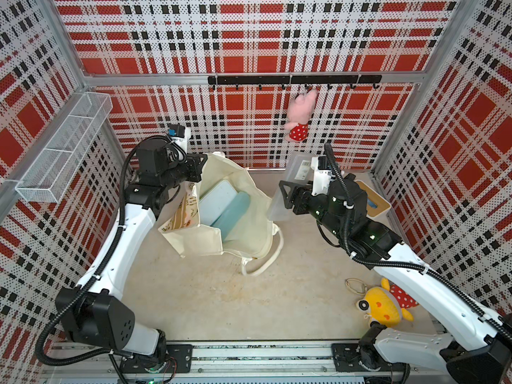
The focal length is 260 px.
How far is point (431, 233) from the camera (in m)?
0.922
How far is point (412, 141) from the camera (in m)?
1.025
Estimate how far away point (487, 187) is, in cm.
70.9
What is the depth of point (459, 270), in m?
0.805
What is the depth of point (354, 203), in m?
0.480
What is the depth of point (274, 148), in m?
1.220
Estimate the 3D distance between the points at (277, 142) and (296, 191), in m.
0.621
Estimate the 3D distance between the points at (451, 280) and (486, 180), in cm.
33.6
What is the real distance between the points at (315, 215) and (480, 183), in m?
0.524
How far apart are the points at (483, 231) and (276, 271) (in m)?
0.606
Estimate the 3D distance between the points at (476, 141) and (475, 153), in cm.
3.4
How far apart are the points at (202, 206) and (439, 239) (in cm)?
82.0
